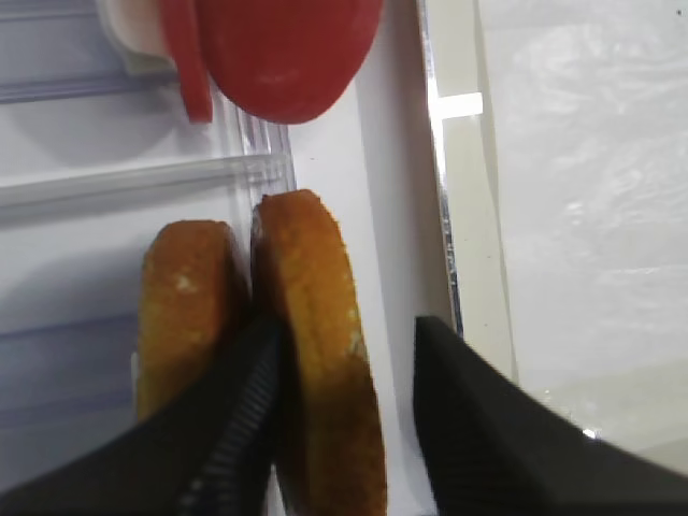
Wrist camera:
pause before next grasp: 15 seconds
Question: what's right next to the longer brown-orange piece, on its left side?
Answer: another brown-orange piece is sitting next to it on the left.

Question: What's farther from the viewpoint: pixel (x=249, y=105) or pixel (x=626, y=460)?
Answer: That would be pixel (x=249, y=105).

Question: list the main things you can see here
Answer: two brown-orange pieces, a red rounded thing, a pale container, a white sheet-like surface, dark gripper tips

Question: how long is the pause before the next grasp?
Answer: 15 seconds

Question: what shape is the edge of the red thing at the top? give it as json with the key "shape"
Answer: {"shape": "rounded"}

